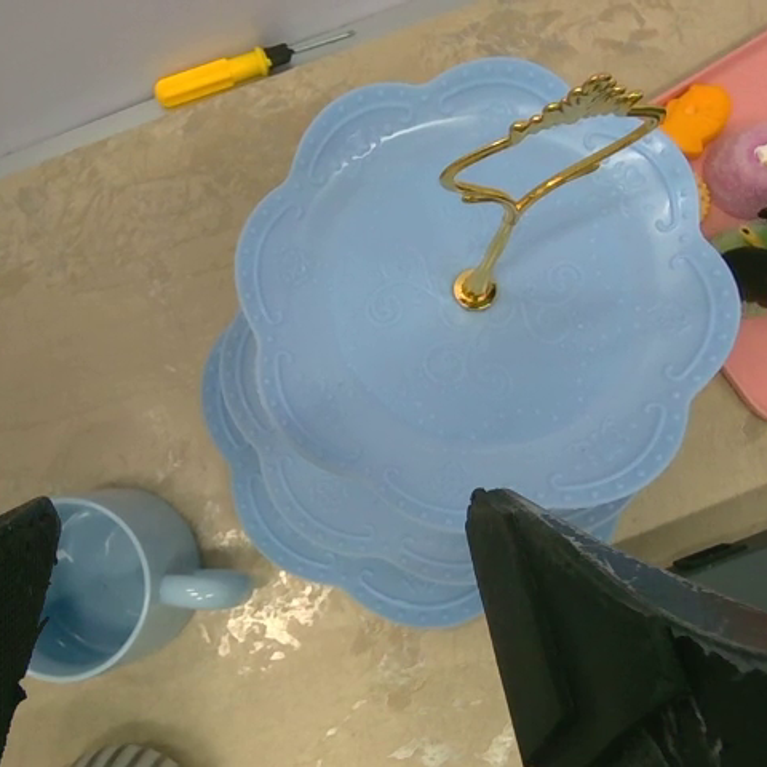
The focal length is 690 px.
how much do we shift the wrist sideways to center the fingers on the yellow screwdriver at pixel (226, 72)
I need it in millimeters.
Close to 50 mm left.
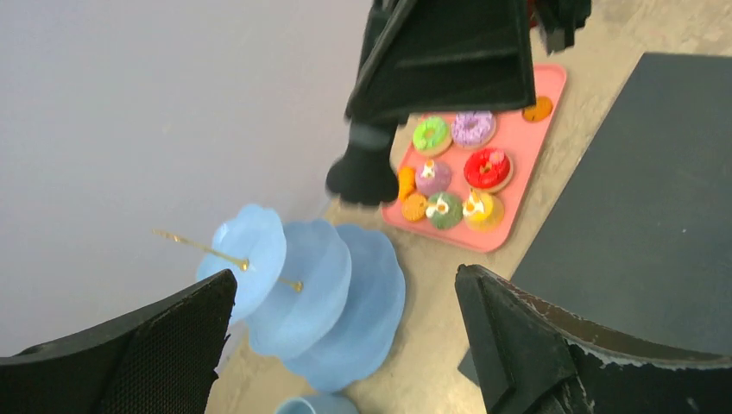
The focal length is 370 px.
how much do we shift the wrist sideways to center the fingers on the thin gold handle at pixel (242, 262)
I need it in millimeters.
Close to 149 mm left.
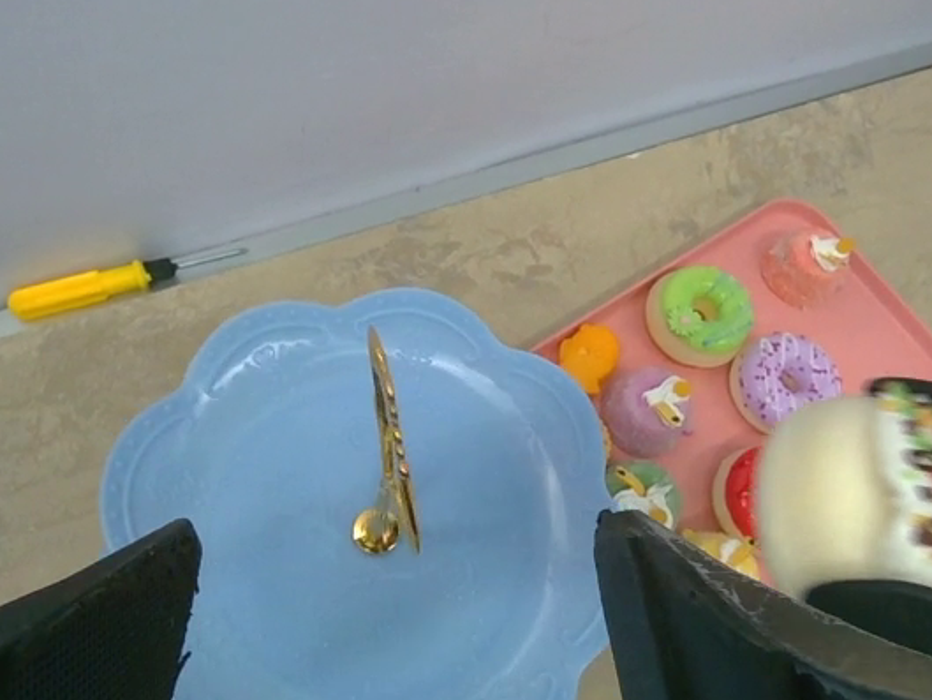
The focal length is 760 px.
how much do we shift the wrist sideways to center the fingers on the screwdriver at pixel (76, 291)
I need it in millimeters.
Close to 223 mm left.
